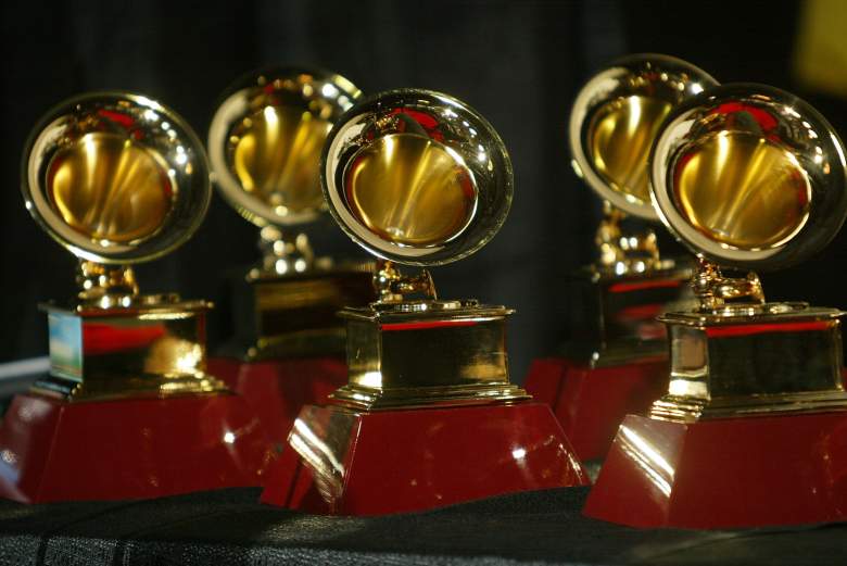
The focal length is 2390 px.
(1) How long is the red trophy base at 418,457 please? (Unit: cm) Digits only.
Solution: 17
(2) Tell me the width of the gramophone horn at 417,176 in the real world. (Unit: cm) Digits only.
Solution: 11
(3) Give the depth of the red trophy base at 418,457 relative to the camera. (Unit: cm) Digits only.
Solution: 133
